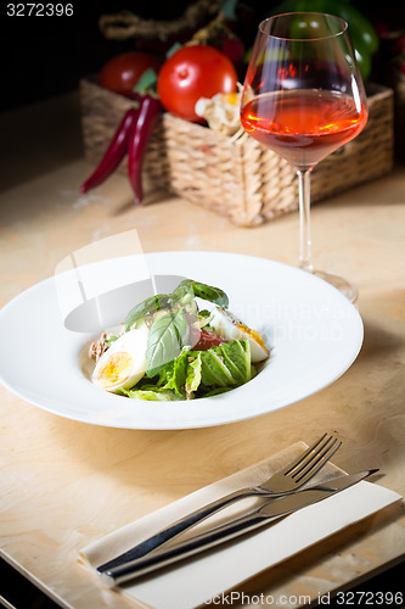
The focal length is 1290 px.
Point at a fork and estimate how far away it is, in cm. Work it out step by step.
Position in the image: (263, 490)
Opposite edges: (97, 570), (341, 443)
Size in the image = √((341 - 97)² + (570 - 443)²) = 275 px
Actual size ≈ 18.7 cm
Distance from the camera = focal length · actual size / size in the image = 1290 · 18.7 / 275 = 87.7 cm
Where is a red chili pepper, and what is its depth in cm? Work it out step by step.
Position in the image: (141, 141)
Opposite edges: (135, 201), (150, 95)
Size in the image = √((150 - 135)² + (201 - 95)²) = 107 px
Actual size ≈ 11.2 cm
Distance from the camera = focal length · actual size / size in the image = 1290 · 11.2 / 107 = 135.0 cm
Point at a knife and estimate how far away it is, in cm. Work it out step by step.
Position in the image: (221, 532)
Opposite edges: (102, 579), (377, 469)
Size in the image = √((377 - 102)² + (579 - 469)²) = 296 px
Actual size ≈ 19.1 cm
Distance from the camera = focal length · actual size / size in the image = 1290 · 19.1 / 296 = 83.2 cm
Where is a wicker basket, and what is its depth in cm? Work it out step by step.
Position in the image: (238, 162)
Opposite edges: (85, 145), (387, 172)
Size in the image = √((387 - 85)² + (172 - 145)²) = 303 px
Actual size ≈ 31.6 cm
Distance from the camera = focal length · actual size / size in the image = 1290 · 31.6 / 303 = 134.5 cm
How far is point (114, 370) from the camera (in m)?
0.949
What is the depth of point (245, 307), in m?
1.039
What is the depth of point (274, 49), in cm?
107.4
